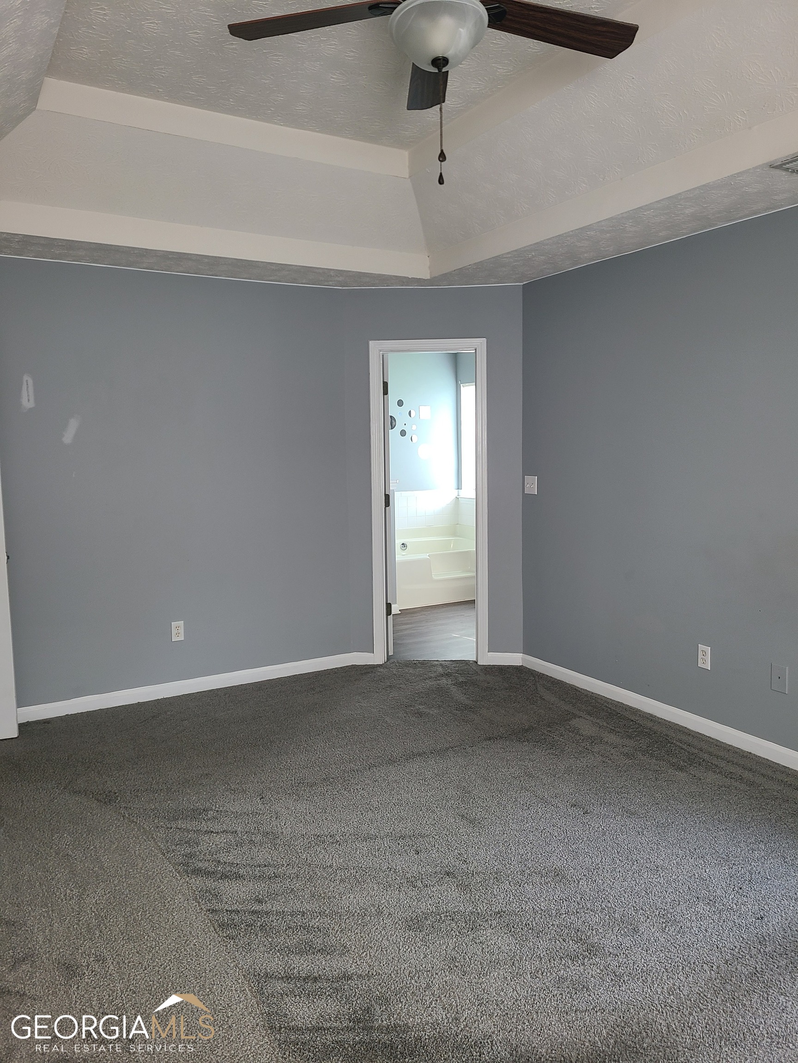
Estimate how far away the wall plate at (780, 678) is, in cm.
360.0
